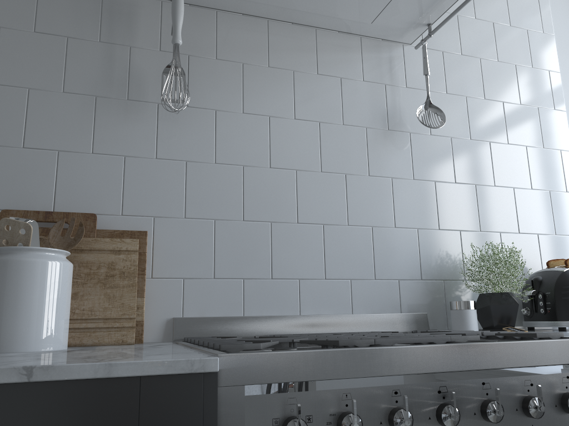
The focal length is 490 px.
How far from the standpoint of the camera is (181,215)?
137cm

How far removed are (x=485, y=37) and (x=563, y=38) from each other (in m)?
0.41

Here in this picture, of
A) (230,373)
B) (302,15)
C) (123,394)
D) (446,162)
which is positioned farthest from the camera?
(446,162)

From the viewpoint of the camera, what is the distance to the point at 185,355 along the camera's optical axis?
76 cm

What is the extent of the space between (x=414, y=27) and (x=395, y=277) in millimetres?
840

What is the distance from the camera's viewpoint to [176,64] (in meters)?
1.37

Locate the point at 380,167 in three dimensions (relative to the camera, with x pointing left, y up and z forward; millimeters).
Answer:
(-315, 148, 1612)

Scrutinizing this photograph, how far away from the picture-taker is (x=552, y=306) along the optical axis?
1.50 meters

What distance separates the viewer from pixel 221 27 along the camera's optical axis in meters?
1.53

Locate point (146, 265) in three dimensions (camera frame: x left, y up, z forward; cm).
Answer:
(36, -14, 128)

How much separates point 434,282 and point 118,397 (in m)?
1.16

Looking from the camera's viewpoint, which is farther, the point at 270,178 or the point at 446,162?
the point at 446,162

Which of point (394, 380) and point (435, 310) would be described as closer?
point (394, 380)

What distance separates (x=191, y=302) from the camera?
1329mm

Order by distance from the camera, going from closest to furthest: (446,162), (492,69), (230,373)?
(230,373)
(446,162)
(492,69)

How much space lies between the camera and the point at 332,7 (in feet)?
5.03

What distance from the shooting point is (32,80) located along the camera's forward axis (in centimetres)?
132

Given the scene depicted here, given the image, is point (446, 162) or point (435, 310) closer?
point (435, 310)

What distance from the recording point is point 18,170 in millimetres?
1259

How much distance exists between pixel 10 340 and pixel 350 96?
1195 millimetres

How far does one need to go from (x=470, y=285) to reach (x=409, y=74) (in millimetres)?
755

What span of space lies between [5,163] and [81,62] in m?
0.35

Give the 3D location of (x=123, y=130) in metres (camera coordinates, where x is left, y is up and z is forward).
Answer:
(0.45, 0.23, 1.37)
